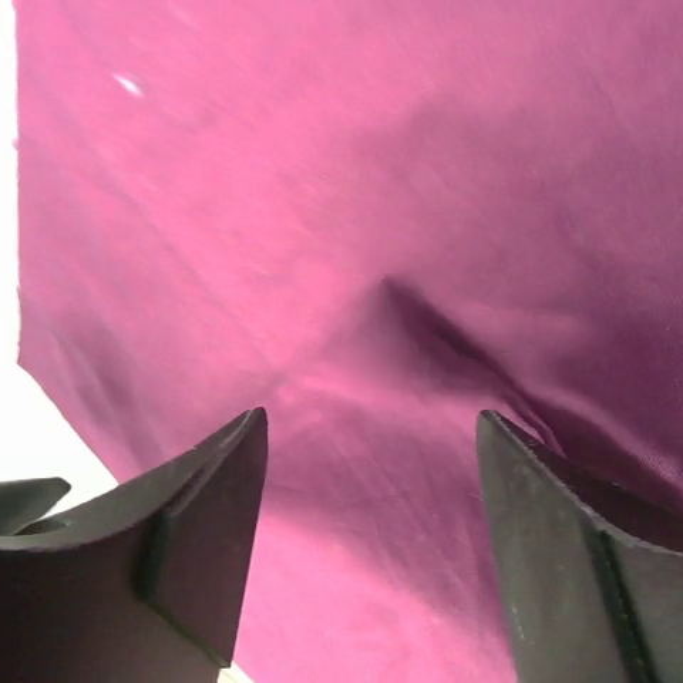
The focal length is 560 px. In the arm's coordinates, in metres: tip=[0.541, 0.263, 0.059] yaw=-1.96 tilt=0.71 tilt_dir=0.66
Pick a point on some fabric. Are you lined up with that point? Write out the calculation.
Fabric: at (374, 221)
Where the gripper would land if it went straight down: (445, 355)
Error right in the picture ≈ -0.026 m
Error up in the picture ≈ 0.038 m
Picture right, in the arm's axes = (cos(yaw), sin(yaw)) = (cos(-1.96), sin(-1.96)) = (-0.379, -0.925)
Picture up, in the arm's axes = (-sin(yaw), cos(yaw)) = (0.925, -0.379)
Move = error right × picture right + error up × picture up = -0.026 × (-0.379, -0.925) + 0.038 × (0.925, -0.379) = (0.045, 0.010) m
New position = tip + move = (0.541, 0.263) + (0.045, 0.010) = (0.586, 0.273) m
Distance to move = √(0.045² + 0.010²) = 0.046 m
Lined up (within 0.02 m)? 0.046 ≥ 0.02, so no
